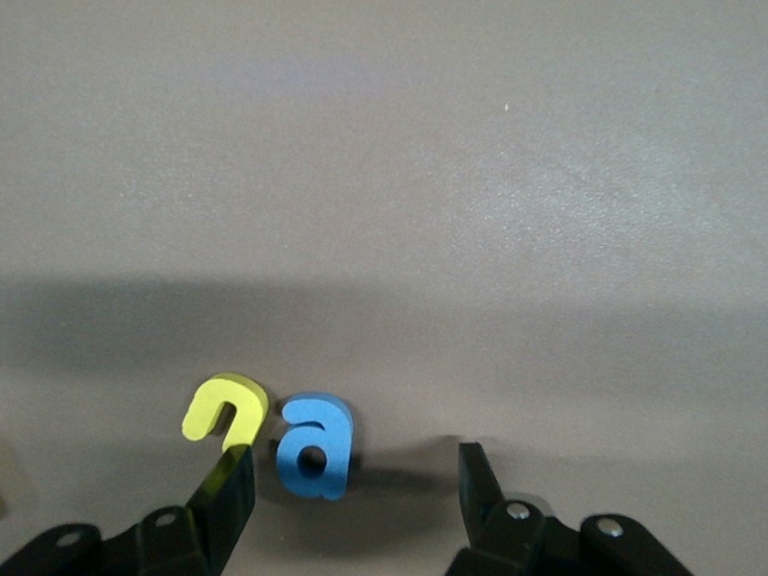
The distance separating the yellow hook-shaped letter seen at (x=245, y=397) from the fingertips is 4.5 centimetres.
